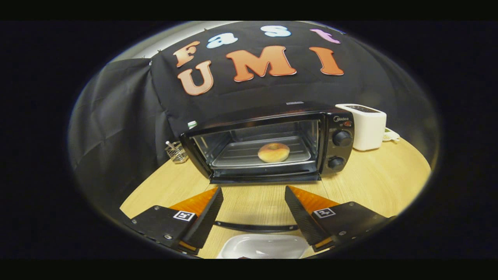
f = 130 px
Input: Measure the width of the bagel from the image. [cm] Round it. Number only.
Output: 7
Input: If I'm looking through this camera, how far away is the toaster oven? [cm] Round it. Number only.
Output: 22
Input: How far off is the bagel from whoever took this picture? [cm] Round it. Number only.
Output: 28
